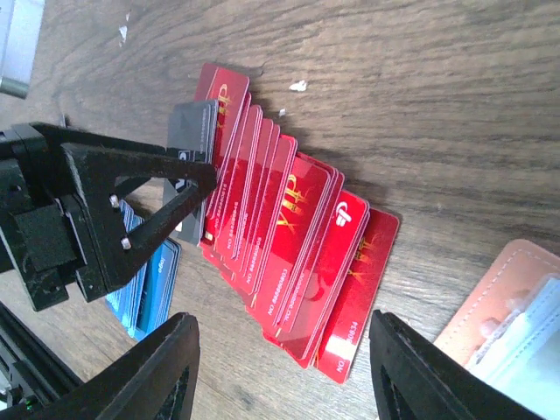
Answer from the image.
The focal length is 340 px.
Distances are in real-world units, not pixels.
Prompt: dist point (20, 347) to point (344, 138)?
Response: Around 50.5 centimetres

Prompt: 14 centimetres: is point (235, 238) farther than that from the camera? Reply YES or NO.
Response: YES

Prompt: Estimate the true distance between the tan-pink card holder at (512, 293) and point (235, 238).
Response: Around 13.0 centimetres

Prompt: Tell me how far it is between point (208, 207) and point (294, 113).
Response: Around 7.7 centimetres

Prompt: What's the depth to the tan-pink card holder at (512, 293)?
Response: Around 12.0 centimetres

Prompt: Give the depth of point (261, 57) relative to the camera.
Response: Around 19.5 centimetres

Prompt: Please tell me whether point (173, 255) or point (344, 138) is farther from the camera.
Response: Point (173, 255)

